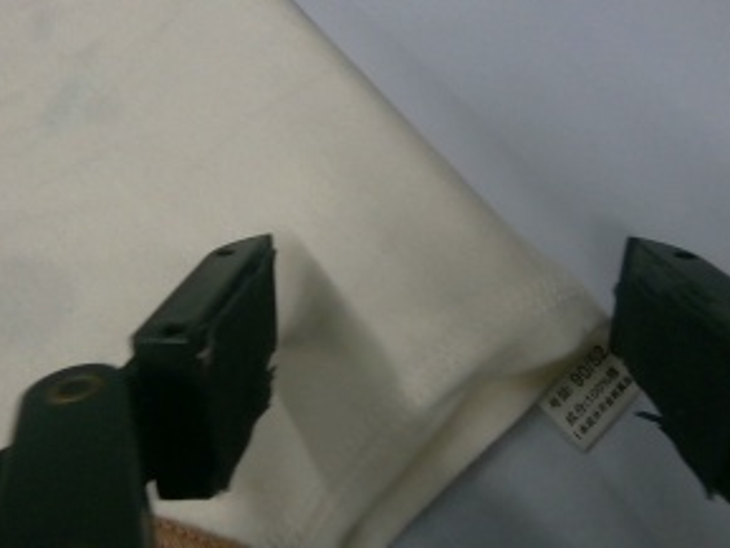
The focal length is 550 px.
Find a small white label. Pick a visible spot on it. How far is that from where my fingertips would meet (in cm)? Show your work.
Where the fingertips would meet: at (434, 276), depth ≈ 11.2 cm
Small white label: at (592, 400), depth ≈ 10.4 cm
Ahead = object depth - fingertip depth = 10.4 - 11.2 = -0.8 cm
Right of the fingertips ≈ 3.0 cm
Down from the fingertips ≈ 2.3 cm
Distance = sqrt(ahead^2 + right^2 + down^2) = sqrt((-0.8)^2 + 3.0^2 + 2.3^2) = 3.9 cm
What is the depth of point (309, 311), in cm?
9.8
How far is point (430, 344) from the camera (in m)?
0.09
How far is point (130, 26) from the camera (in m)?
0.15
